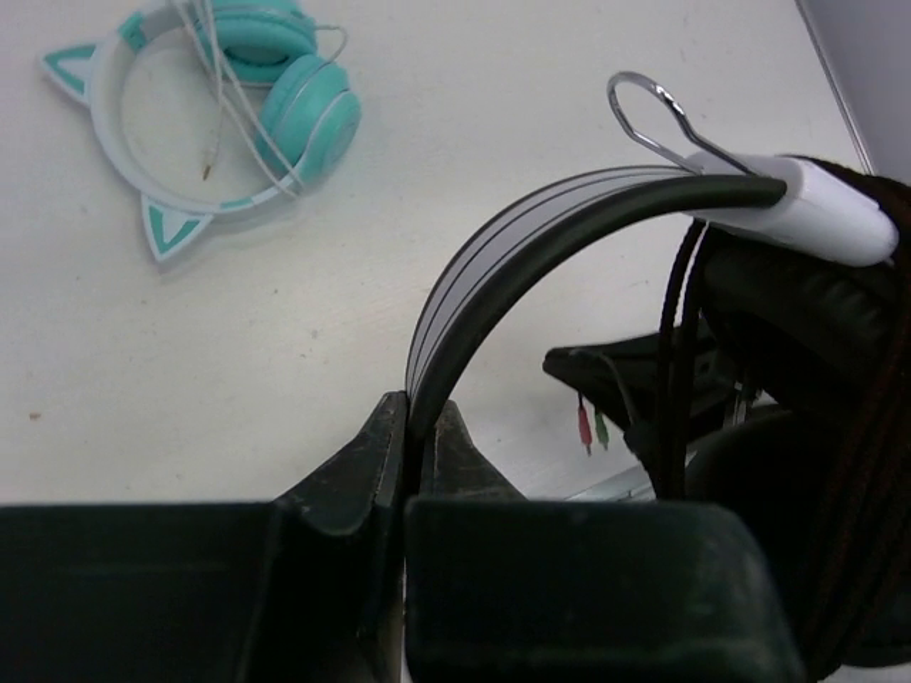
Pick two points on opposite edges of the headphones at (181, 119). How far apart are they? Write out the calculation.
Physical size ≈ 17.5 cm
Endpoints: (107, 156), (316, 53)
Apparent size = √((316 − 107)² + (156 − 53)²) = 233 px
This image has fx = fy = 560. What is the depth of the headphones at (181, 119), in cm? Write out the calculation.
Distance from the camera = focal length × physical size / apparent size = 560 × 17.5 / 233 = 42.1 cm
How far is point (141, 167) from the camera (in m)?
0.433
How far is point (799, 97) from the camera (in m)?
0.633
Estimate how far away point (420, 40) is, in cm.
51.4
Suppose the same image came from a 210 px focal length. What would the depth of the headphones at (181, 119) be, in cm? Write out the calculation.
Distance from the camera = focal length × physical size / apparent size = 210 × 17.5 / 233 = 15.8 cm
